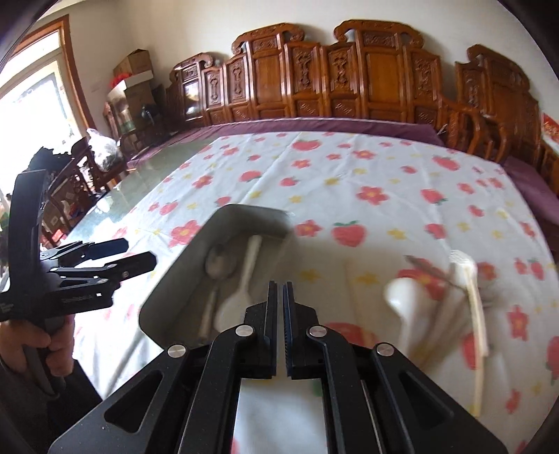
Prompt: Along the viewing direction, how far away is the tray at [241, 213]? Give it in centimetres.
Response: 30.7

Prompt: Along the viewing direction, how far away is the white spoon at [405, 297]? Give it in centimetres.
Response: 19.0

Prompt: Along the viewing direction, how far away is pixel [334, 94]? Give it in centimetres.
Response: 101.5

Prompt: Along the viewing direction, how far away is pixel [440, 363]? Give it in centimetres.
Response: 14.5

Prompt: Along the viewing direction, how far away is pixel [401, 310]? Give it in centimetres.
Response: 18.5

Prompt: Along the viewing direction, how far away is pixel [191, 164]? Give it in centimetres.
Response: 61.1

